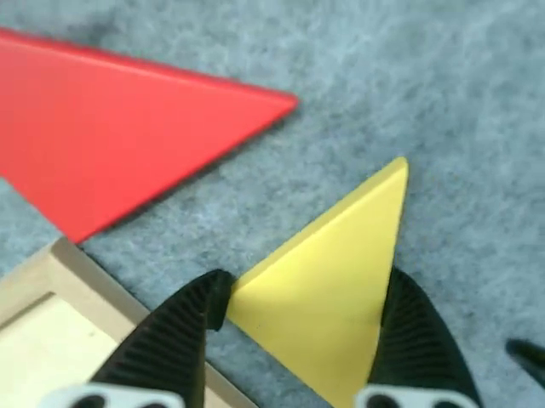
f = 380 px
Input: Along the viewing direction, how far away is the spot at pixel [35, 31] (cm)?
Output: ~8.3 centimeters
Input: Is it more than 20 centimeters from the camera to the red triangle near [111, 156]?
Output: No
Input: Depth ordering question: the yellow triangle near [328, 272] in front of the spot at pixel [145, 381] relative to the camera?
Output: No
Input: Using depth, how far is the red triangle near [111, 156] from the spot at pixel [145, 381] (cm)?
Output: ~4.9 centimeters
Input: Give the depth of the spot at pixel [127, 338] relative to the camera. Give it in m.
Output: ~0.086 meters
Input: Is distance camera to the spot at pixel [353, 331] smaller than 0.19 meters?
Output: Yes
